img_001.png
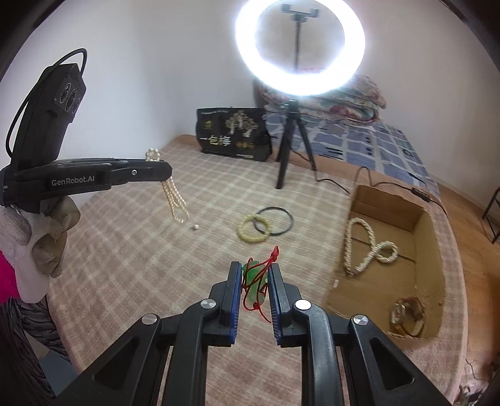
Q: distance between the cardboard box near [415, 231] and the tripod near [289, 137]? 13 inches
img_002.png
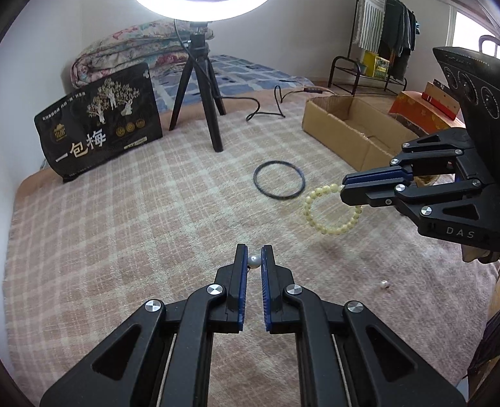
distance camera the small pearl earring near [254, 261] 5 inches
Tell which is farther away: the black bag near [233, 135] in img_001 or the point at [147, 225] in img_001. the black bag near [233, 135] in img_001
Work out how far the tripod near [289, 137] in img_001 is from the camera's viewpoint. 16 inches
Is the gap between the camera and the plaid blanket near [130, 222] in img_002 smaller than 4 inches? no
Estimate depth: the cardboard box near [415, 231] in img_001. 11 inches
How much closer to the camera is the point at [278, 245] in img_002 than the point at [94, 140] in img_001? 8 inches
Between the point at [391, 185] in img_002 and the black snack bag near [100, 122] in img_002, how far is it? 16 inches
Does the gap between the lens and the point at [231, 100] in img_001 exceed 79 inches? no
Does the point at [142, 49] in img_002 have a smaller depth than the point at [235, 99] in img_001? yes
